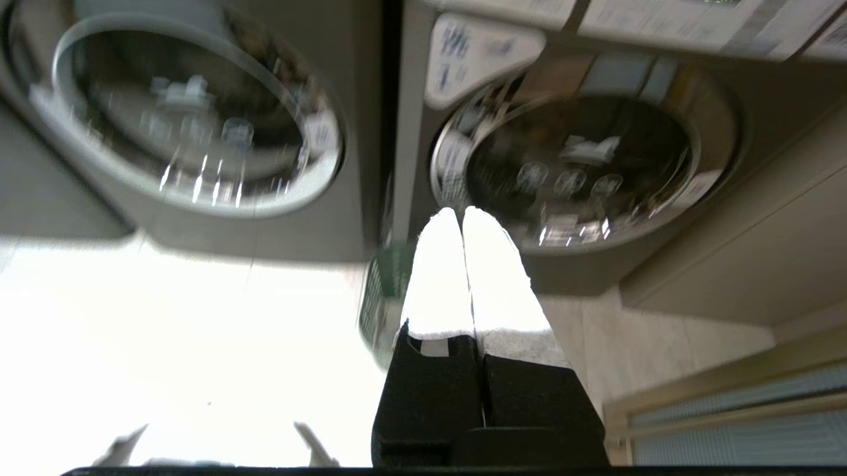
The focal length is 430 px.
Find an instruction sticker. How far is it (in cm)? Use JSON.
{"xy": [754, 28], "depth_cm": 53.6}
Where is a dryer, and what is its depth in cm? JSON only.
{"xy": [592, 116], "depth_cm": 70.7}
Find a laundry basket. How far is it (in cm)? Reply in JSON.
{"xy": [389, 268], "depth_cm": 102.0}
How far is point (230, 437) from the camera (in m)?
1.076
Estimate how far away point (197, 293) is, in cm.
123.3
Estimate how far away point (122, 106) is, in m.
0.773
